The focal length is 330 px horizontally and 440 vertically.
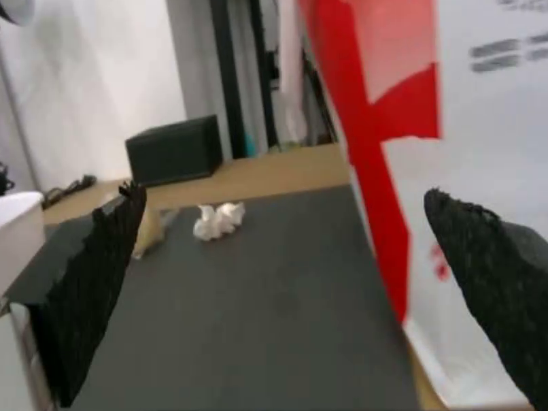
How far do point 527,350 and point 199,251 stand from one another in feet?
1.345

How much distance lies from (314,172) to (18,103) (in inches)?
37.21

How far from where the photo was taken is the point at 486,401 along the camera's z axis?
0.214m

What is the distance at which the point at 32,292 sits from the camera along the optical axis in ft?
0.225

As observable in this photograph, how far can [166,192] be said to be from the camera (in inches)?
28.92

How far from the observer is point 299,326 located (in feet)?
1.007

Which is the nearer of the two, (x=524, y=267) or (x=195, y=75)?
(x=524, y=267)

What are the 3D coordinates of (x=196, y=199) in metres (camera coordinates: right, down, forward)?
(-0.153, -0.008, 0.643)

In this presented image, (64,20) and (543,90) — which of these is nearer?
(543,90)

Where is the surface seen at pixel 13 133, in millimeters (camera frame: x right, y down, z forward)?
(-788, -163, 949)

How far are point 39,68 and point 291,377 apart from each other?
3.431 feet

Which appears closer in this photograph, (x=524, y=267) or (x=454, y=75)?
(x=524, y=267)

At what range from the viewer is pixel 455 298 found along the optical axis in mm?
204

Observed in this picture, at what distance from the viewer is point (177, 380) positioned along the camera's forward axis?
278 mm

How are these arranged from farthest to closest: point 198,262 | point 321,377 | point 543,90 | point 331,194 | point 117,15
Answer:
point 117,15, point 331,194, point 198,262, point 321,377, point 543,90

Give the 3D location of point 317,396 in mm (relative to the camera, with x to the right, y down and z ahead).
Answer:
(32, 104, 245)

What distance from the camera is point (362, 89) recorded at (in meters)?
0.221

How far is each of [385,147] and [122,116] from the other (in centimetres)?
86.5

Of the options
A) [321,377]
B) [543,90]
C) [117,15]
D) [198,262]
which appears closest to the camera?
[543,90]

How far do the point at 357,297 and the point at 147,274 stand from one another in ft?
0.876

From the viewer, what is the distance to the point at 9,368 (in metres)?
0.057

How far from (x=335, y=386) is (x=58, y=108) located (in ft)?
3.373

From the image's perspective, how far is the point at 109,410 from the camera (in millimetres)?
262
